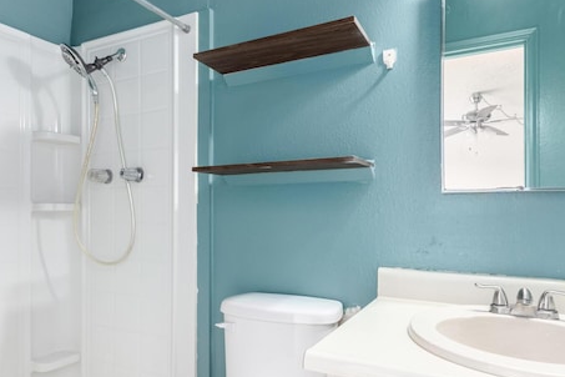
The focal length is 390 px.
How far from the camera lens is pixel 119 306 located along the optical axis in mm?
1838

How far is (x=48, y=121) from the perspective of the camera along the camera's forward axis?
1936 millimetres

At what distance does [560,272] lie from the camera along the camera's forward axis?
1.04m

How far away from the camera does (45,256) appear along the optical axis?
1.90 m

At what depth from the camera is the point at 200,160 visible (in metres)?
1.63

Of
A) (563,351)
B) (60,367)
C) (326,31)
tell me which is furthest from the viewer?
(60,367)

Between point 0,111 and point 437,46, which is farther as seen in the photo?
point 0,111

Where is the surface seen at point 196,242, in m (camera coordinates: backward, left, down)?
(-1.62, 0.36, 0.23)

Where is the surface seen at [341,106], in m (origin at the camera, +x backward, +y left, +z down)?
(-1.35, -0.21, -0.29)

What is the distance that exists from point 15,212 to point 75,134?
470 mm

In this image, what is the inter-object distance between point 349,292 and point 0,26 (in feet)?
6.08

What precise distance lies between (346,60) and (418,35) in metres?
0.24

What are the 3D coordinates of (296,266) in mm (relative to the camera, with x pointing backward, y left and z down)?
(-1420, -53, 287)

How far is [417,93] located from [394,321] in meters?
0.71

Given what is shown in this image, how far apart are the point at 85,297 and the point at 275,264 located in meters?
1.10

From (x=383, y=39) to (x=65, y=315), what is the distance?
1930mm

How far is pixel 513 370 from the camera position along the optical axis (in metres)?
0.66

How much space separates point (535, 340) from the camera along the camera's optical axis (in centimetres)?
95

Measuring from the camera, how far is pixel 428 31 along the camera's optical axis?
1208 millimetres

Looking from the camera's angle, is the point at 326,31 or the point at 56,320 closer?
the point at 326,31

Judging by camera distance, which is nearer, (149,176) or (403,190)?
(403,190)

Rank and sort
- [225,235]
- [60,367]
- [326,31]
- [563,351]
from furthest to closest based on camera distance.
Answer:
[60,367]
[225,235]
[326,31]
[563,351]

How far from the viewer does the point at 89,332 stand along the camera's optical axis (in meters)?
1.93
